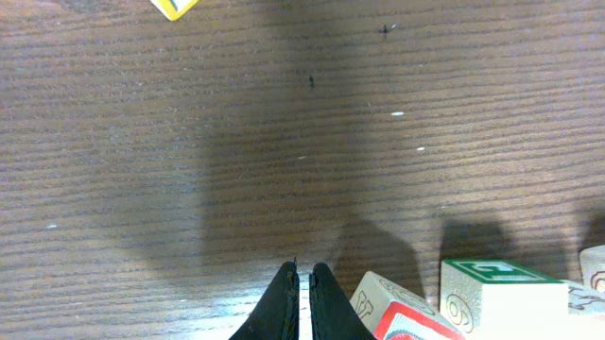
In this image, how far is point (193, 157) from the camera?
0.123 metres

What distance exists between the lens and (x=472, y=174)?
5.16 inches

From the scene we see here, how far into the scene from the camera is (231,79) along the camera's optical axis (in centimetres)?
12.4

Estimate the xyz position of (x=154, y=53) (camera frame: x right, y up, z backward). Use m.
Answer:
(-0.060, 0.047, -0.122)

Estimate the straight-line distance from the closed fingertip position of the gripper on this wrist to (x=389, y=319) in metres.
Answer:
0.031

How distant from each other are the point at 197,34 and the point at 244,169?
0.190 feet

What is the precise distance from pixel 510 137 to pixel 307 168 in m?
0.090

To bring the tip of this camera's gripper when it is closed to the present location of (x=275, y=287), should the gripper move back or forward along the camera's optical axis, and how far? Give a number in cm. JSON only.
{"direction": "back", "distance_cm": 2.0}

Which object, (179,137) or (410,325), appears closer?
(410,325)

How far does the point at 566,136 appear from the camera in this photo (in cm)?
13.4

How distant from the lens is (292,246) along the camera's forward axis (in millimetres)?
125

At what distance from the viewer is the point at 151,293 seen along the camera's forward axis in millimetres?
121

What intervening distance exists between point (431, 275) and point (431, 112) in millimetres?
69

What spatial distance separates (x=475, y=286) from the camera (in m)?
0.104

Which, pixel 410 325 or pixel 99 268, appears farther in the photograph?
pixel 99 268

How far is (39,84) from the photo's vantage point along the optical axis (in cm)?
11.9

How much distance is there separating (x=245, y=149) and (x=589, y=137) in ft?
0.496

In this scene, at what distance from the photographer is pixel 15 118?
118 millimetres

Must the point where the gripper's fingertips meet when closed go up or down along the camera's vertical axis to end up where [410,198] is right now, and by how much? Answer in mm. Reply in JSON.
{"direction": "up", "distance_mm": 22}

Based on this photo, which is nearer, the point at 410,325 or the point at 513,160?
the point at 410,325

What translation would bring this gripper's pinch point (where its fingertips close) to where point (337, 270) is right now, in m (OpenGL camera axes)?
(0.015, -0.007, -0.031)

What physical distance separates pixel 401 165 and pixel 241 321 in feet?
0.300

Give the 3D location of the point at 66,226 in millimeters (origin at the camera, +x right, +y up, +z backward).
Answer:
(-93, -22, -119)

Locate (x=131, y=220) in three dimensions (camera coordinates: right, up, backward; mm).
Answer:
(-69, -20, -121)

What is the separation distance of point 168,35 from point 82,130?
51 mm
